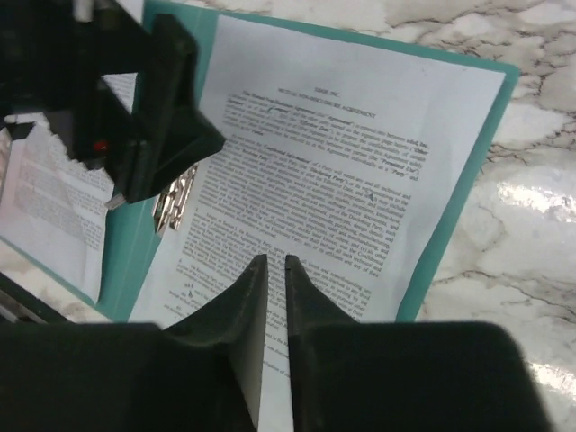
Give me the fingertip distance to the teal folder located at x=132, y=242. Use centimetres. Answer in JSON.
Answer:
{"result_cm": 23.9}
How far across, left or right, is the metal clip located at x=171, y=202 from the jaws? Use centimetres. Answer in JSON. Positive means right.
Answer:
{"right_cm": -9.9}
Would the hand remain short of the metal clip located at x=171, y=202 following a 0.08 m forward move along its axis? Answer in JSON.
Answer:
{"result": true}
